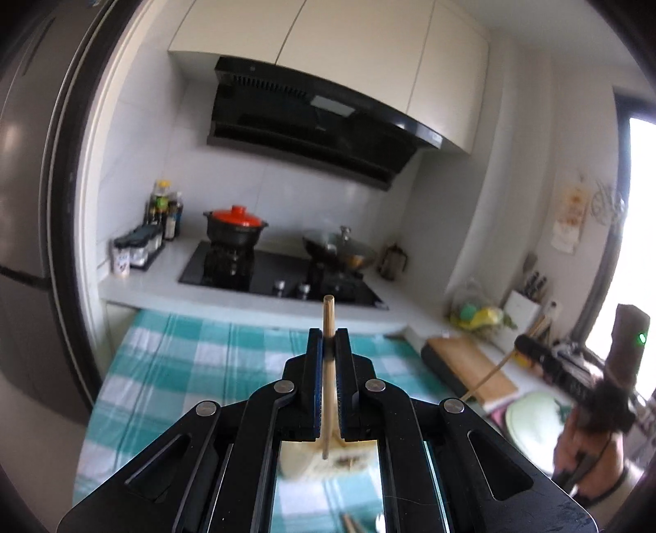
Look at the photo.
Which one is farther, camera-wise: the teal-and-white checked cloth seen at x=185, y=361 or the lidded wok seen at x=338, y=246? lidded wok
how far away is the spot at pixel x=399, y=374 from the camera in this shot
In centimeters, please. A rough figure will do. 68
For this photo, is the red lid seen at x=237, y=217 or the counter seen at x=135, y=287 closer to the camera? counter
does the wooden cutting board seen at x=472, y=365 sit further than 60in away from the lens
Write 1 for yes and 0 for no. 0
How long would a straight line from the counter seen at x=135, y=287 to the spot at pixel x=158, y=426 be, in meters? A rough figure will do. 0.42
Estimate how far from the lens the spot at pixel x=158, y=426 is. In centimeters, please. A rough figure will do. 31
